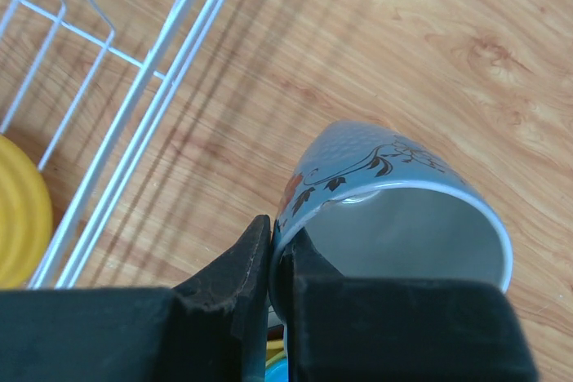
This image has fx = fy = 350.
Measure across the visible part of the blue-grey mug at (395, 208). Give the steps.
Physical size ≈ 6.7 cm
Endpoints: (275, 222), (483, 199)
Size in pixels = √((483 - 275)² + (222 - 199)²) = 209 px
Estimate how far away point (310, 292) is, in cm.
3.4
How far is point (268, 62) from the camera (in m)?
0.270
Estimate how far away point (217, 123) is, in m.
0.269
